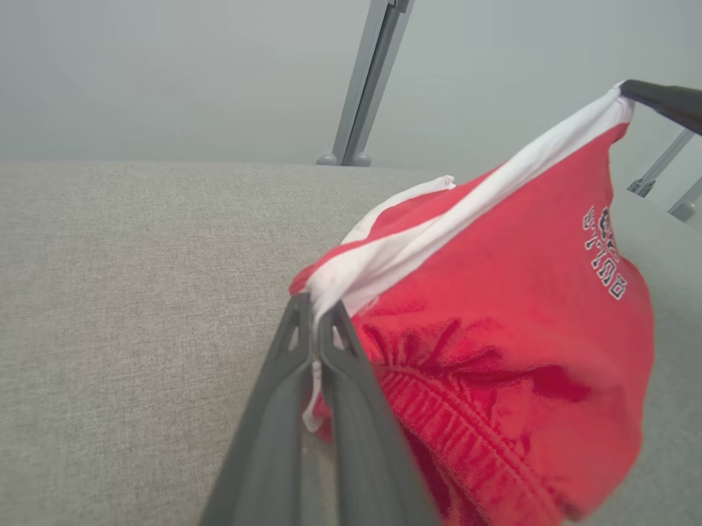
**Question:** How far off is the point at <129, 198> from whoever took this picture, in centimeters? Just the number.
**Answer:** 23.4

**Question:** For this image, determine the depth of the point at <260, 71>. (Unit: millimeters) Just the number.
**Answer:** 517

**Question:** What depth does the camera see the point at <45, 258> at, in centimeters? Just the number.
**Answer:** 17.4

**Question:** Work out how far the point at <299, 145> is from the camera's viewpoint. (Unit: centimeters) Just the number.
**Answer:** 62.7

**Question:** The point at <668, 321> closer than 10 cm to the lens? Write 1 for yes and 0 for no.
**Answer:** 0

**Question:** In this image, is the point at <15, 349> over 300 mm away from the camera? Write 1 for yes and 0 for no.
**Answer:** 0

